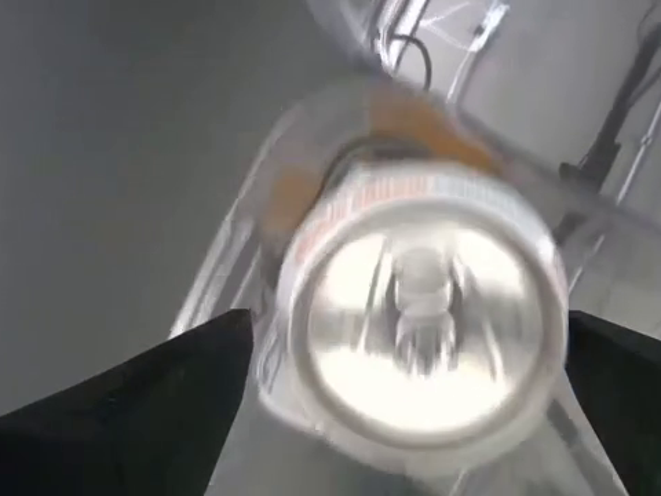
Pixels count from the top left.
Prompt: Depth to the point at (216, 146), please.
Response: 20.5 centimeters

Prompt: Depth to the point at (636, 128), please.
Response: 17.8 centimeters

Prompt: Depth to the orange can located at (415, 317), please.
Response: 8.7 centimeters

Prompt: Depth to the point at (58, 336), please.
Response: 23.4 centimeters

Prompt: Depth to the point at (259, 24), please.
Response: 19.3 centimeters

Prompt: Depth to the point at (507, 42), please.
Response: 17.9 centimeters

